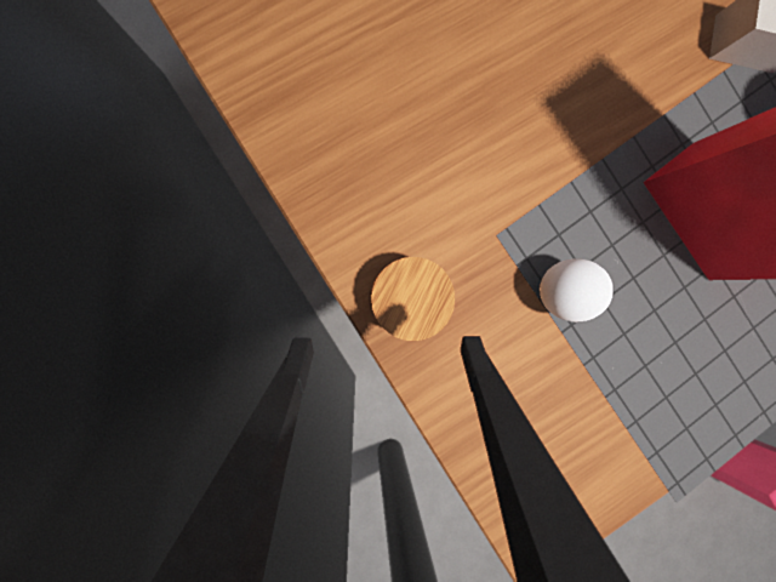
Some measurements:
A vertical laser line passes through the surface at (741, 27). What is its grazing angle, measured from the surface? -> 0°
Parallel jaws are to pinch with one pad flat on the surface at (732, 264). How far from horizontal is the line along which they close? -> 0°
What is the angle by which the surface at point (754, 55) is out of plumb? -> 0°
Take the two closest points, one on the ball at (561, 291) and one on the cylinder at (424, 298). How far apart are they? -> 5.9 cm
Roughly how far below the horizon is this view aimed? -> 85°
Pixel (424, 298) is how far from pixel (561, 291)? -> 8.1 cm
